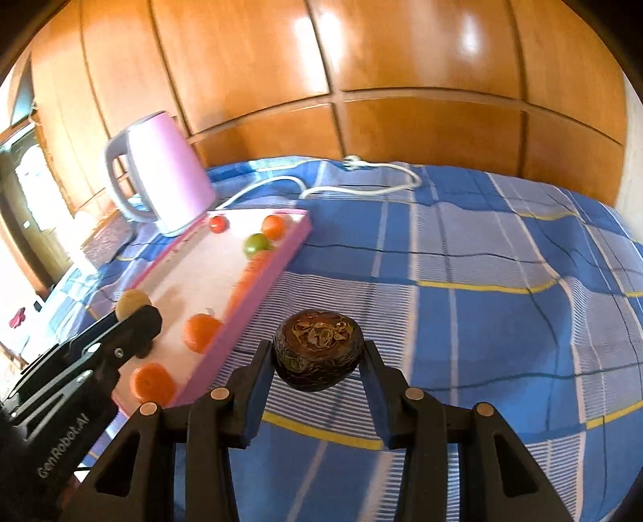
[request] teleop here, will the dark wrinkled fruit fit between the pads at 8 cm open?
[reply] Yes
